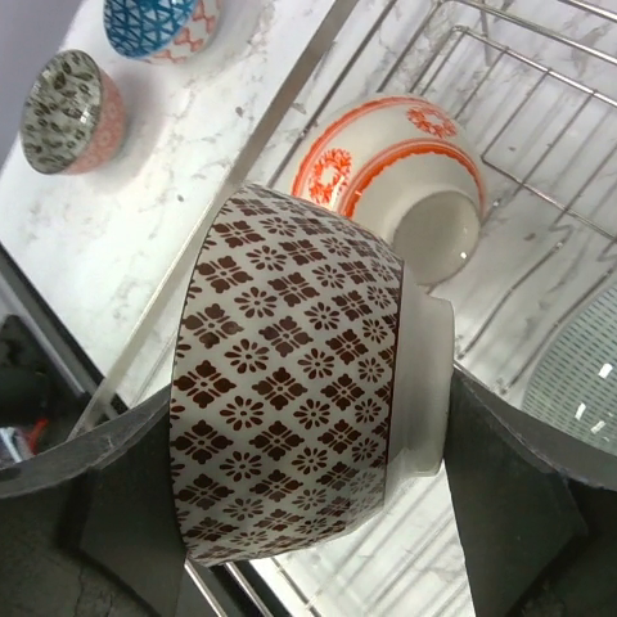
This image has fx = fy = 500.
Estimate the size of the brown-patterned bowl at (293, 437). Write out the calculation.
True size ~ 8.5 cm
Opposite edges: (294, 548), (328, 212)
Size in the image = sqrt((328 - 294)**2 + (548 - 212)**2) = 338 px
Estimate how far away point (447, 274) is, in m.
0.25
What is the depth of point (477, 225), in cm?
24.0
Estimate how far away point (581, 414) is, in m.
0.18
